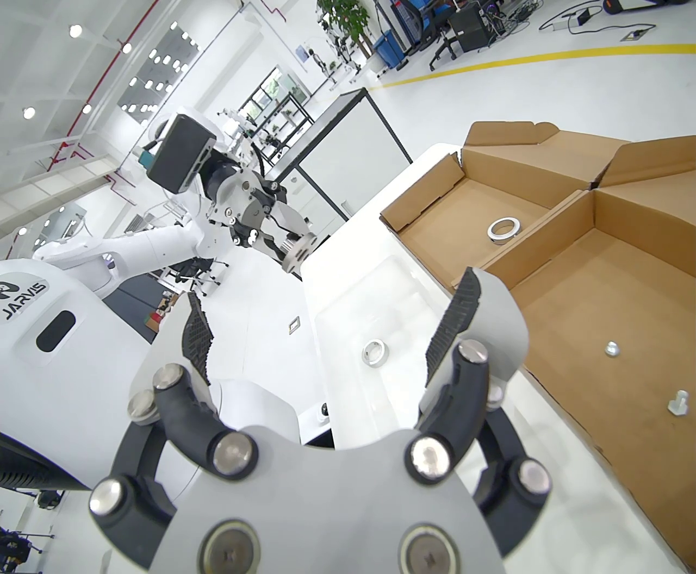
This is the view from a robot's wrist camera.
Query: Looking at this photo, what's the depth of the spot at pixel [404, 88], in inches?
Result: 143.2 inches.
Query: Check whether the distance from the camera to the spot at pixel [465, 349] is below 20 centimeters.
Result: Yes.
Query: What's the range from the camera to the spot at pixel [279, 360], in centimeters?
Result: 195.8 centimeters.
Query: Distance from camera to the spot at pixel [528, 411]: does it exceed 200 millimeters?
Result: Yes.
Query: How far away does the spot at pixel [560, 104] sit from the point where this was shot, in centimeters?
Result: 143.0 centimeters.
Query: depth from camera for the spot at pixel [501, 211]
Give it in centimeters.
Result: 46.7 centimeters.
